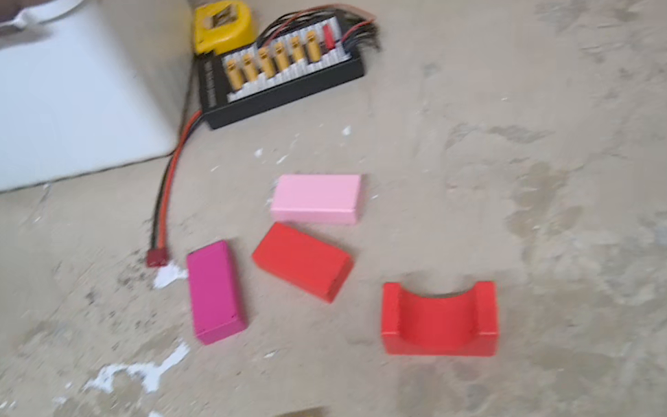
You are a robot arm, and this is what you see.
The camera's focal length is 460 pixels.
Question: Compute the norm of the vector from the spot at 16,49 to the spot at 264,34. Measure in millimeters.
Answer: It comes to 185 mm.

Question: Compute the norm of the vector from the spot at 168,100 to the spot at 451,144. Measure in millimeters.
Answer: It comes to 222 mm.

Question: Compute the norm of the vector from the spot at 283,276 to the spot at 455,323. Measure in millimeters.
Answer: It comes to 113 mm.

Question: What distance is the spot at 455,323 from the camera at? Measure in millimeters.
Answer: Depth: 243 mm.

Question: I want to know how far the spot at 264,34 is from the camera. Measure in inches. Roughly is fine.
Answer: Its depth is about 17 in.

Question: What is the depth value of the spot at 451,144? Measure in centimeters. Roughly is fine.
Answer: It's about 34 cm away.

